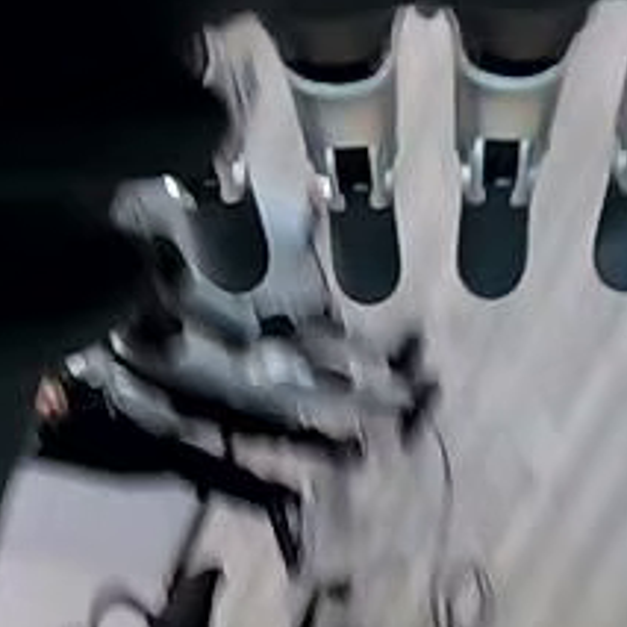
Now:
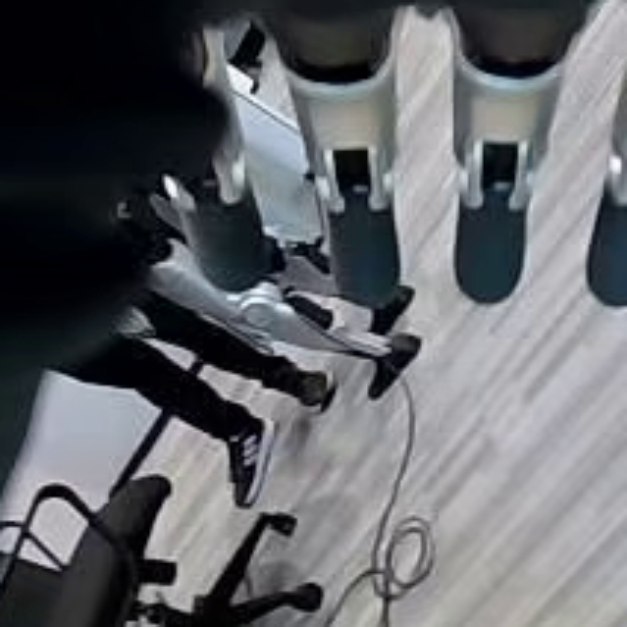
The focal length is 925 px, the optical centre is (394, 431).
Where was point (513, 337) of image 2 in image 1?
[534, 364]
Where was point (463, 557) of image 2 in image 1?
[524, 594]
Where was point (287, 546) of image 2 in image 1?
[346, 614]
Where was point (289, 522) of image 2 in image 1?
[345, 589]
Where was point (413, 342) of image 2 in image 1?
[436, 389]
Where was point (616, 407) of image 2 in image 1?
out of view
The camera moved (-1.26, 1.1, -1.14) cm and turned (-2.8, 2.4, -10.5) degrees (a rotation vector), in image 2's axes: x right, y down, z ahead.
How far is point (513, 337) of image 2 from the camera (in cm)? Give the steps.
In image 1: (534, 364)
Lens distortion: small
With the camera's turn undone = (534, 364) rotated by (2.8, -2.4, 10.5) degrees = (509, 342)
Shift in y = 342 - 337 = 5 px, too small to triangulate
Depth ~ 163.6 cm
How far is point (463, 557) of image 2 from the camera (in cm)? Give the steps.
In image 1: (524, 594)
Lens distortion: small
With the camera's turn undone = (524, 594) rotated by (2.8, -2.4, 10.5) degrees = (457, 565)
Shift in y = 565 - 557 = 8 px, too small to triangulate
Depth ~ 149.5 cm
